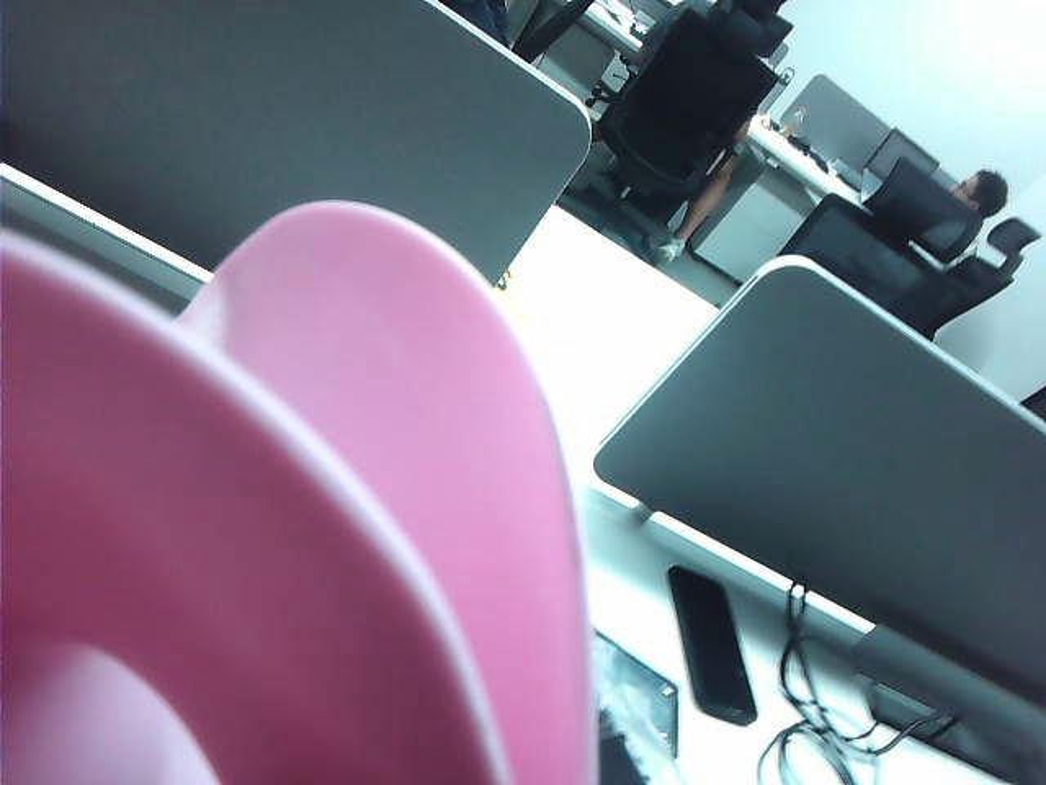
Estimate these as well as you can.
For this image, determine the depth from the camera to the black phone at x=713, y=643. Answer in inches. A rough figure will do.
Depth: 30 in.
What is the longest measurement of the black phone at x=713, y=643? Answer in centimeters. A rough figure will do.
around 17 cm
